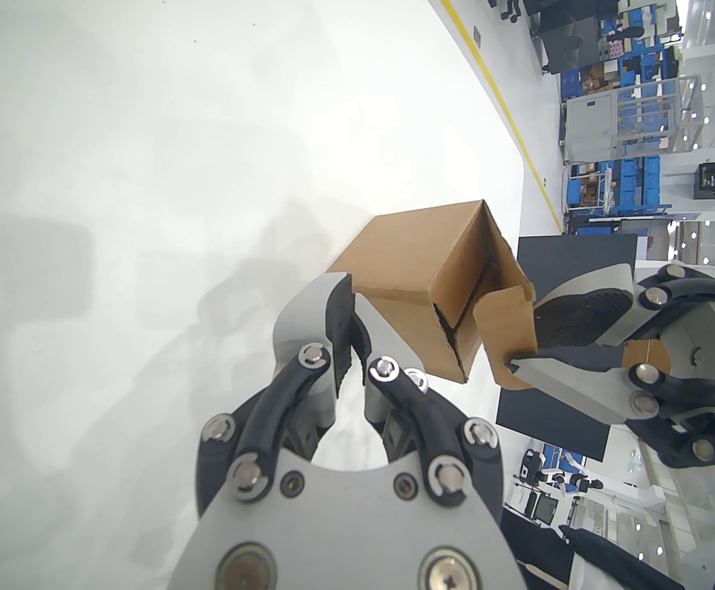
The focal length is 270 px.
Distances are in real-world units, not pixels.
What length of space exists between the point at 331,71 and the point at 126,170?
5.49 inches

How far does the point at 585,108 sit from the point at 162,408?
272.07 inches

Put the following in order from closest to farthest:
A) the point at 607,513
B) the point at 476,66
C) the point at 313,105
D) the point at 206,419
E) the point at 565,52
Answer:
the point at 206,419 → the point at 313,105 → the point at 476,66 → the point at 565,52 → the point at 607,513

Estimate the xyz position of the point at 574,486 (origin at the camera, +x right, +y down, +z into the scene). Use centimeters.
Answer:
(401.0, 334.5, 437.6)

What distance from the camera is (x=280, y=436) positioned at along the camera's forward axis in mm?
64

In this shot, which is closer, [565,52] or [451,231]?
[451,231]

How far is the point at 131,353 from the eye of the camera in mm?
105

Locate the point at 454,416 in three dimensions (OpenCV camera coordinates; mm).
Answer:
(32, 35, 79)

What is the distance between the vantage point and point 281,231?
5.94 inches

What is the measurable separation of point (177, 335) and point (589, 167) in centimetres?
784.3

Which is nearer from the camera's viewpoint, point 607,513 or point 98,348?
point 98,348

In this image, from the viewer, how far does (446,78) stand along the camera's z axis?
0.891ft

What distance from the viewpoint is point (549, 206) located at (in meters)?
4.272

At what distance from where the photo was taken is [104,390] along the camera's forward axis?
9.9 cm

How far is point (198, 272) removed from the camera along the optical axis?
121mm

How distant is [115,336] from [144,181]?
6.3 cm

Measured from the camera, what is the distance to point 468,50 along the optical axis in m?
1.749

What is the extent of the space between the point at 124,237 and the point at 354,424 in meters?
0.192

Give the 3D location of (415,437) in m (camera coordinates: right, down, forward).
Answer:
(0.017, 0.036, 0.069)

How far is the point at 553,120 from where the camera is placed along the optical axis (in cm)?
411.0

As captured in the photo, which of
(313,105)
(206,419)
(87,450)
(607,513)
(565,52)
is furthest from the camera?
(607,513)

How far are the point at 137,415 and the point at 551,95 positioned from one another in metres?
5.969
